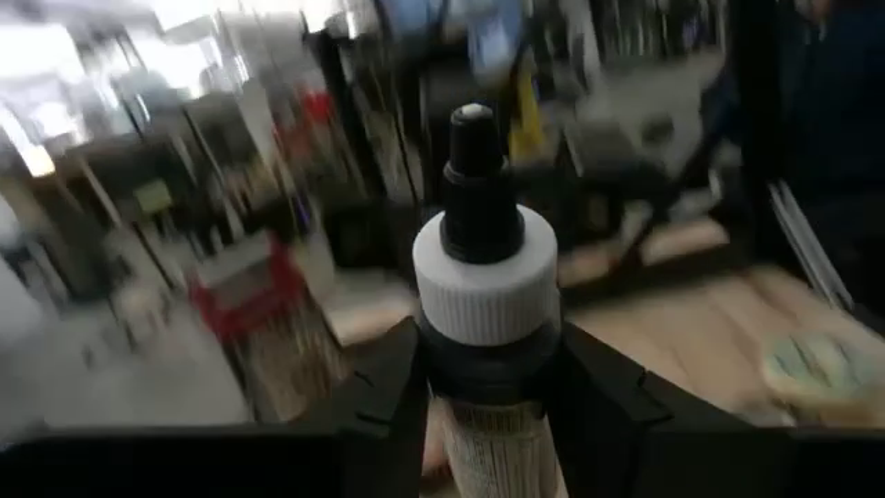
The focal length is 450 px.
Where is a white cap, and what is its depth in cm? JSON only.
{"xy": [490, 303], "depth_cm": 7.8}
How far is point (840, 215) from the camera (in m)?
0.61
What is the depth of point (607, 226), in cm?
28.7
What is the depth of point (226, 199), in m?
3.93
